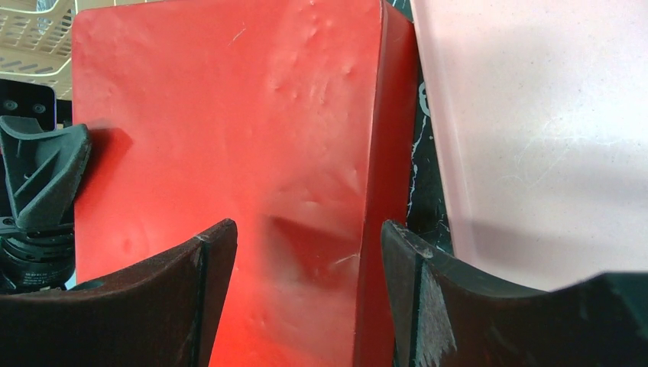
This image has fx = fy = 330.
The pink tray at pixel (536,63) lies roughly 14.5 cm from the fingertips.
